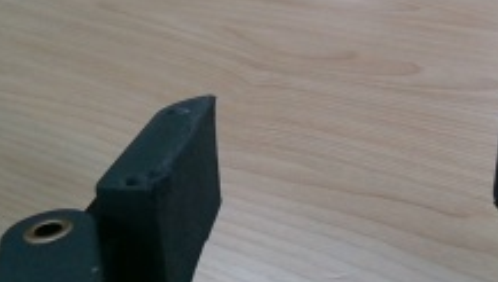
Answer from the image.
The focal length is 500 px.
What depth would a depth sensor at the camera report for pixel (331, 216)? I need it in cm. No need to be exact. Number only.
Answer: 23
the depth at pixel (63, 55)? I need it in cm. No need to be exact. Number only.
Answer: 37
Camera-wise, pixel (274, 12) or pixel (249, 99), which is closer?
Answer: pixel (249, 99)
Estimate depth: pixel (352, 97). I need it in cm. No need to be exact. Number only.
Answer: 28
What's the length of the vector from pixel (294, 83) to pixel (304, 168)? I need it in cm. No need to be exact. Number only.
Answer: 7
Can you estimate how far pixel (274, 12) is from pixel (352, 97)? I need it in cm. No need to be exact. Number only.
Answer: 11
